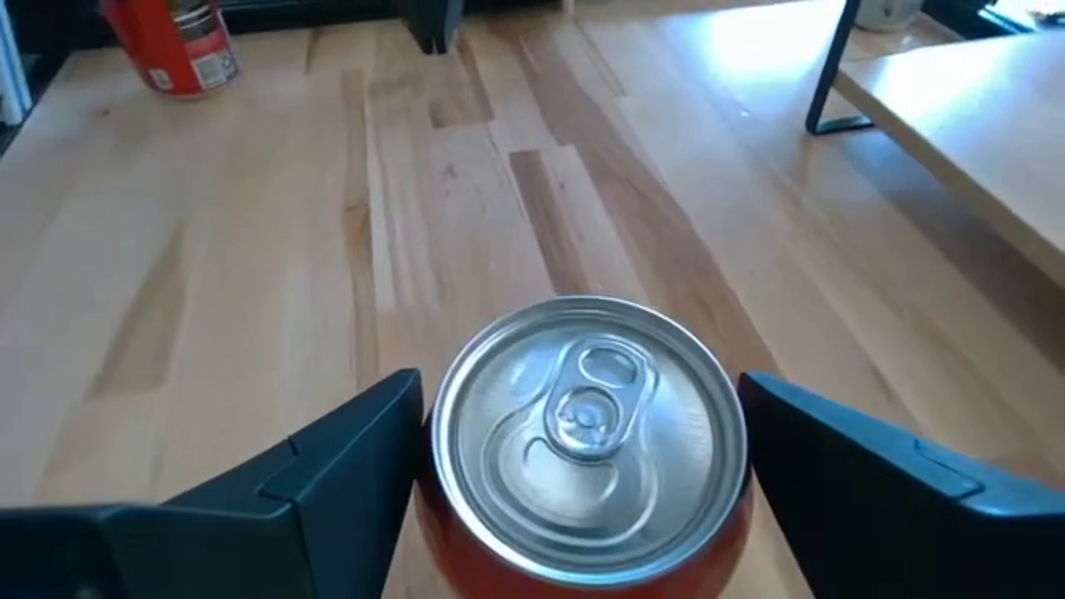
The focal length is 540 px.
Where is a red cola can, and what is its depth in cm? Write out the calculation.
Location: (583, 498)
Opposite edges: (431, 447), (746, 447)
Span in pixels = 746 − 431 = 315 px
Real span ≈ 5.3 cm
Depth = focal length × real span ÷ span in pixels = 540 × 5.3 ÷ 315 = 9.1 cm
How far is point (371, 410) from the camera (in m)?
0.082
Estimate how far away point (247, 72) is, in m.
0.413
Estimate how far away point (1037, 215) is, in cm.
24.4
